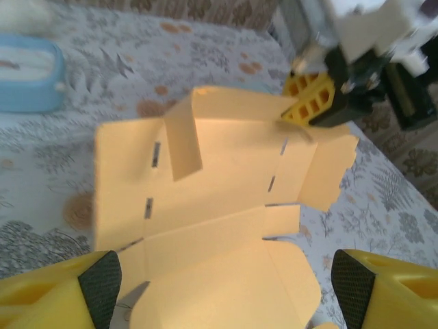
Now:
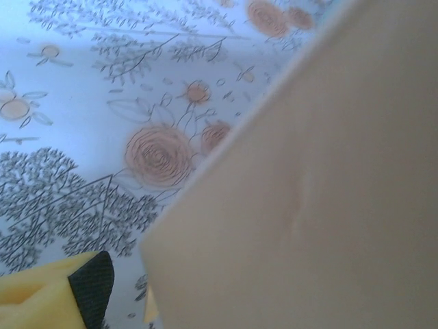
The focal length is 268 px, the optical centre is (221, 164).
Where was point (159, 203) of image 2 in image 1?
[88, 239]
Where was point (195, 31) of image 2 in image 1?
hidden
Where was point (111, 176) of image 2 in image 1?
[55, 229]
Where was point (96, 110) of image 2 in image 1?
[41, 193]
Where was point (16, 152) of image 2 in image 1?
out of view
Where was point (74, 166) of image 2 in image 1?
[31, 227]
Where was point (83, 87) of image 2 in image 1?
[30, 181]
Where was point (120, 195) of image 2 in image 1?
[62, 239]
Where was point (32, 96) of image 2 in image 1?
out of view
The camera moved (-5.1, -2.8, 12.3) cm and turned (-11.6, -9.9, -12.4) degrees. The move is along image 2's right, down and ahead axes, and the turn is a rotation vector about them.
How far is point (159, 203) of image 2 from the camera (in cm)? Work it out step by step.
Match in image 1: (88, 239)
Lens distortion: small
Without the rotation = (88, 239) rotated by (11.6, 9.9, 12.4) degrees = (138, 158)
Disparity in y = 158 - 203 = -45 px
Pixels from centre = 158 - 164 = -6 px
Depth = (focal length * move down - pixels from centre * move ahead) / disparity = (268 * (-2.8) - (-6) * 12.3) / (-45) = (-750.4 - (-73.8)) / (-45) = -676.6 / (-45) = 15.0 cm
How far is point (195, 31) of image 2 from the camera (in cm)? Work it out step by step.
Match in image 1: hidden, so can't triangulate
Depth by eye ≈ 20.4 cm
